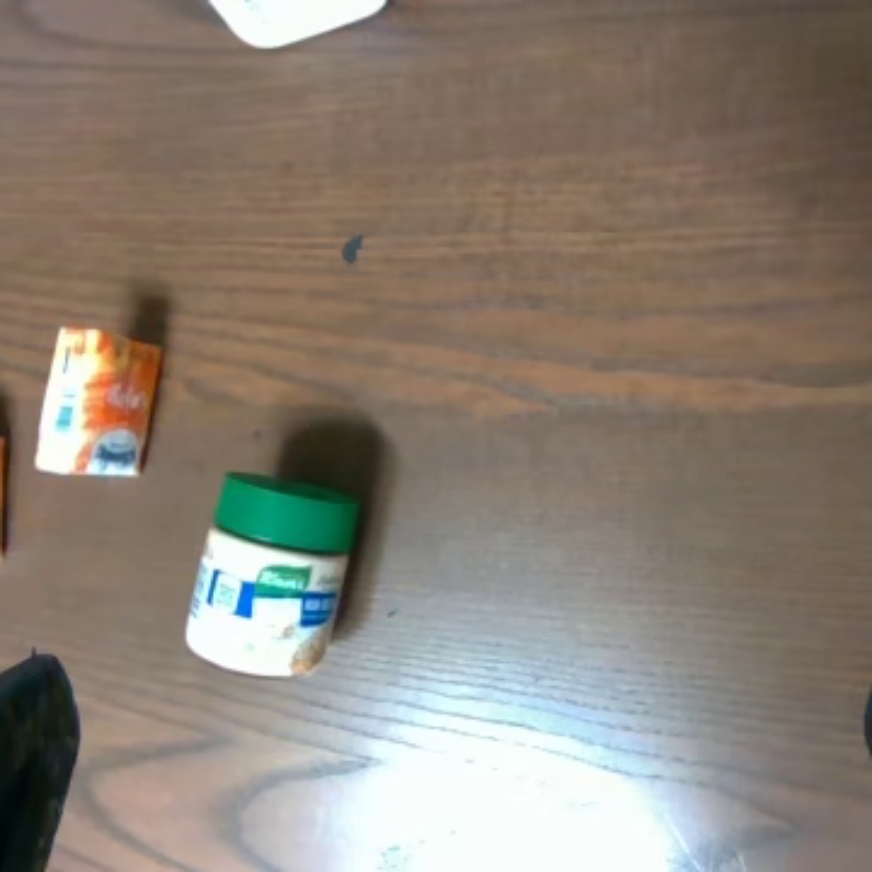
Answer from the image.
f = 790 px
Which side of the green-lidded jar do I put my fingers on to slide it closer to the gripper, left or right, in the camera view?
left
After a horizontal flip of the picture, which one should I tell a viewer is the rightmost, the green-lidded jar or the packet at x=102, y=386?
the packet
